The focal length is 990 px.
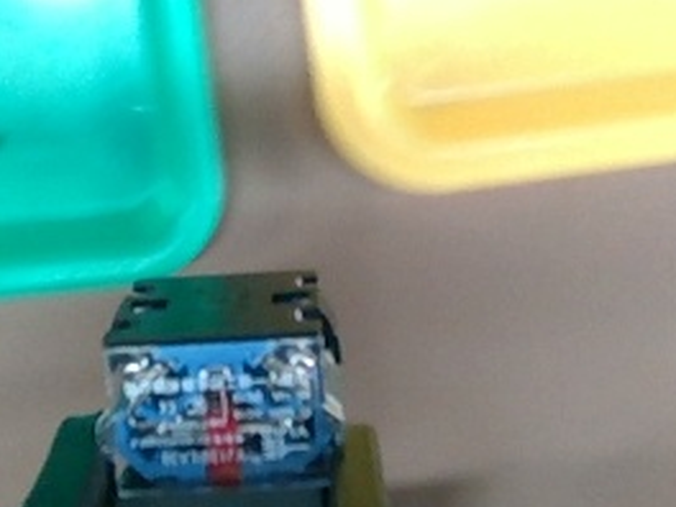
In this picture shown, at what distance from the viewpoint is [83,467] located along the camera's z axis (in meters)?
0.146

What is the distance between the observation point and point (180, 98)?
309 millimetres

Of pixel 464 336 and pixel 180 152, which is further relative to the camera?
pixel 464 336

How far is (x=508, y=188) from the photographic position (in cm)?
34.1

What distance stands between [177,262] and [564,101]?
137 millimetres

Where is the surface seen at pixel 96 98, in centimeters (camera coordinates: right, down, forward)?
(-8.1, -5.2, 32.4)

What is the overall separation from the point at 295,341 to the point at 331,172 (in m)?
0.186

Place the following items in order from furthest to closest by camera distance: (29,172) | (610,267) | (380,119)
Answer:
(610,267) → (29,172) → (380,119)

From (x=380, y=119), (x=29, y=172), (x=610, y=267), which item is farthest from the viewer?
(x=610, y=267)

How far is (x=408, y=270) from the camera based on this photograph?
0.346 metres

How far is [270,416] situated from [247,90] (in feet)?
0.622

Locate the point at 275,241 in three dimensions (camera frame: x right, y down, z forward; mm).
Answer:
(-22, -5, 341)

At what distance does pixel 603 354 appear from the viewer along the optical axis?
359mm

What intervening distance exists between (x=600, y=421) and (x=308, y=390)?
233 millimetres

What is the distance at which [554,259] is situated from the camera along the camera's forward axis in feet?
1.144

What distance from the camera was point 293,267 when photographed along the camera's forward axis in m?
0.344

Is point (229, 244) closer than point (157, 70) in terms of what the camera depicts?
No

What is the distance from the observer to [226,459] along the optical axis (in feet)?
0.517

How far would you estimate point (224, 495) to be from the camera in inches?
6.15

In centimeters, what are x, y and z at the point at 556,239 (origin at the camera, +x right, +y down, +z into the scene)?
(7.5, -0.6, 34.7)

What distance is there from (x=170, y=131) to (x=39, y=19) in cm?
5.8

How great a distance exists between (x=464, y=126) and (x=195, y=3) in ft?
0.309

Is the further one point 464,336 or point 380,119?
point 464,336
